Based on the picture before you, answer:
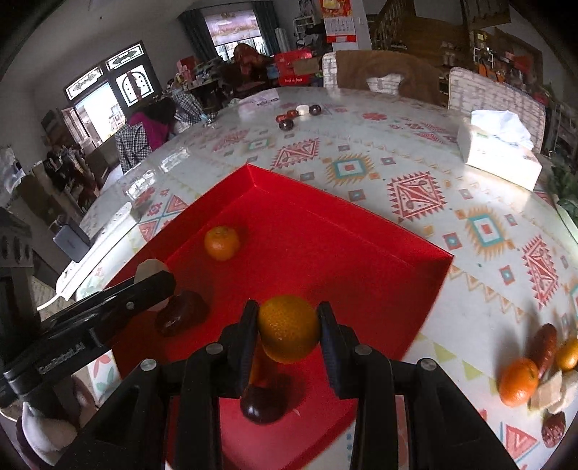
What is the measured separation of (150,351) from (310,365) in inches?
5.63

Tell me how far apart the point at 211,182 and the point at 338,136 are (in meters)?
0.215

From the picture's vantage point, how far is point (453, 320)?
0.126 m

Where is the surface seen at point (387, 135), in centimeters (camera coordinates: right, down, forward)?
(16.7, -18.6, 30.0)

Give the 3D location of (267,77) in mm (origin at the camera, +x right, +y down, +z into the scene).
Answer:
(-281, -2698, 2703)

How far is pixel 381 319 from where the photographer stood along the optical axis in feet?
0.465

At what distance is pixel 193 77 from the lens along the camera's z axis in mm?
2704

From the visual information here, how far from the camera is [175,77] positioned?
9.636 feet

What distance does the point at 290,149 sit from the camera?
0.322 metres

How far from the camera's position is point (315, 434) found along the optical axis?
0.339 feet

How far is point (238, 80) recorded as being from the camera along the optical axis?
2.577m

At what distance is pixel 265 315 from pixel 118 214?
0.342 metres

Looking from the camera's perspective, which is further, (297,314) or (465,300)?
(465,300)

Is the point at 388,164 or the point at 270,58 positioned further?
the point at 270,58

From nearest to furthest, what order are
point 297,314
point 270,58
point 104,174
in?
point 297,314 → point 270,58 → point 104,174

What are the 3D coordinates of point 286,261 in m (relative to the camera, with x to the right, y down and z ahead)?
(0.001, 0.010, 0.190)

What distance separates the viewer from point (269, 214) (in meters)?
0.230

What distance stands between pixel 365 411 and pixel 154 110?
115.2cm

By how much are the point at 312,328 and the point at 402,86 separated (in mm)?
844

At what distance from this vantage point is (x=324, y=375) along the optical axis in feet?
0.419

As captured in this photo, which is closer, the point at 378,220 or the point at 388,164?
the point at 378,220

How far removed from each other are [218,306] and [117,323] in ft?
0.298

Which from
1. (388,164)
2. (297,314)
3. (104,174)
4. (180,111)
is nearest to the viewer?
(297,314)
